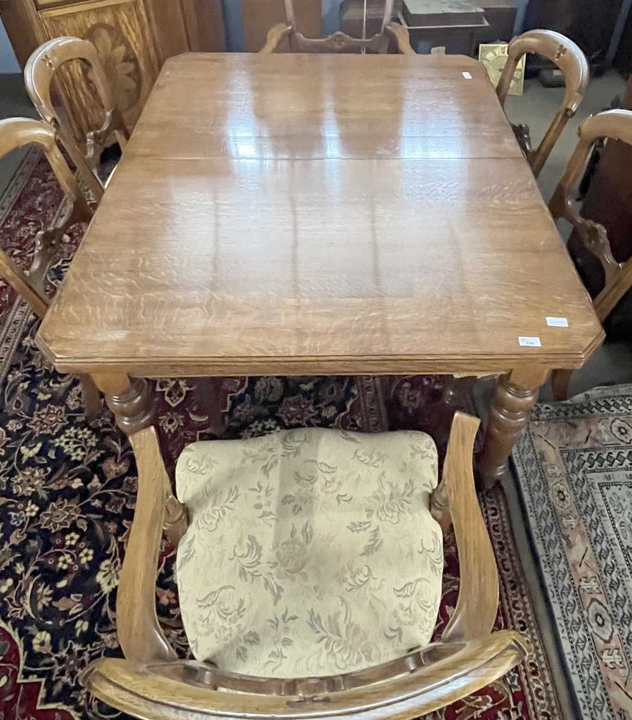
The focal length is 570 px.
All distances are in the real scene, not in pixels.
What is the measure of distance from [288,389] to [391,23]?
1.27 meters

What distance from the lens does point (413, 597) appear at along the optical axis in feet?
3.05

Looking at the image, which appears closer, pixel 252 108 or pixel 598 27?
pixel 252 108

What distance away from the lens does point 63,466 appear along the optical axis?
1.58 metres

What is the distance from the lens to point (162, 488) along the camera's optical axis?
2.98ft

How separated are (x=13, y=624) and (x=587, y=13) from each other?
3.55 meters

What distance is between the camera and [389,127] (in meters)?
1.39

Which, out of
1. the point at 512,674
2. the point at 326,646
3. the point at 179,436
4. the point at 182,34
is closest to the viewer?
the point at 326,646

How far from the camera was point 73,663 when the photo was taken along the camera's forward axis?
4.15 feet

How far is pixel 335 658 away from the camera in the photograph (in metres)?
0.88

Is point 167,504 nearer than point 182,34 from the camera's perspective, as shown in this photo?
Yes

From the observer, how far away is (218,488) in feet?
3.45

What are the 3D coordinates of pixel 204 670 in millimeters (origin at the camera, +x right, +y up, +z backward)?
(-138, -385, -709)

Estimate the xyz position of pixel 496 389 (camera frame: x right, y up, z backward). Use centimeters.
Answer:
(36, -6, -114)

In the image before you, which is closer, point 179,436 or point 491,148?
point 491,148

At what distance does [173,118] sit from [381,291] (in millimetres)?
763

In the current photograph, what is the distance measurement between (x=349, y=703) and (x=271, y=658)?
348mm

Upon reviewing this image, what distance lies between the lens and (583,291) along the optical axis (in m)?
1.01

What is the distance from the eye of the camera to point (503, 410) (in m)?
1.15

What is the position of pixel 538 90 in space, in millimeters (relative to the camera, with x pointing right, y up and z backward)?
(1200, 1454, -3046)

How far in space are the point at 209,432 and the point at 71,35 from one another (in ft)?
5.66

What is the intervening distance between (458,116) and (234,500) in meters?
1.07

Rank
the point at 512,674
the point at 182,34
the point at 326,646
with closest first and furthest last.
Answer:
the point at 326,646, the point at 512,674, the point at 182,34
